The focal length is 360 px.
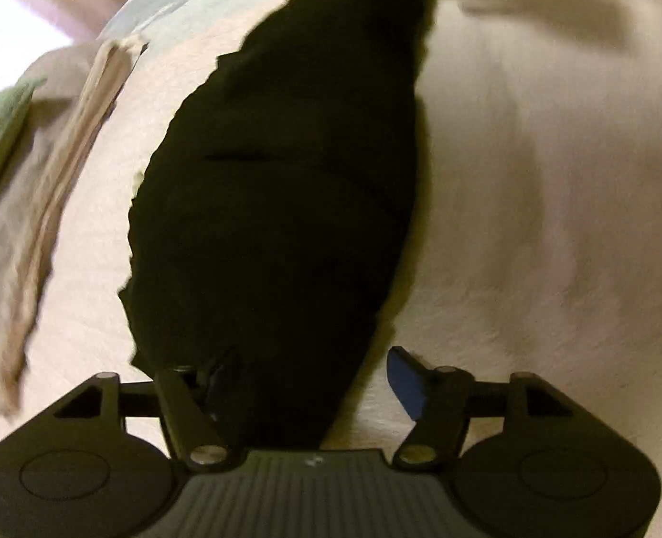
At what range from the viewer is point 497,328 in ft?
0.46

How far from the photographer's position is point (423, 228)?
171 millimetres

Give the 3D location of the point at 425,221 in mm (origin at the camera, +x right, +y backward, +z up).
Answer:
(46, -172, 23)

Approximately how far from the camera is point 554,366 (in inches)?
4.74

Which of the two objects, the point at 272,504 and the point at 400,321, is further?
the point at 400,321

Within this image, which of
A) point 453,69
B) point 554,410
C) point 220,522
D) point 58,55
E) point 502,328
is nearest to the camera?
point 220,522

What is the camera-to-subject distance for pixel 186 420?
0.07 m

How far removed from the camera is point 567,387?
0.12m

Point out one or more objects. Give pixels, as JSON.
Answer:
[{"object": "black garment", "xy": [285, 193]}, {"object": "pale pink bedspread", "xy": [539, 203]}]

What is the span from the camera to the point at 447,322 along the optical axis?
0.15 m

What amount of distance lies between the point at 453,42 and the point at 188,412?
25.1 cm

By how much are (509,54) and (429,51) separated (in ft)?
0.18

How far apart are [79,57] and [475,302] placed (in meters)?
0.72

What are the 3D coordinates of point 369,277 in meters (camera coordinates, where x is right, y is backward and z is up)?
(0.018, -0.164, -0.004)

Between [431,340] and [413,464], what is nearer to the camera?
[413,464]

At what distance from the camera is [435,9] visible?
8.41 inches

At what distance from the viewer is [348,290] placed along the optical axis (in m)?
0.16

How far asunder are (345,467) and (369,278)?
4.32 inches
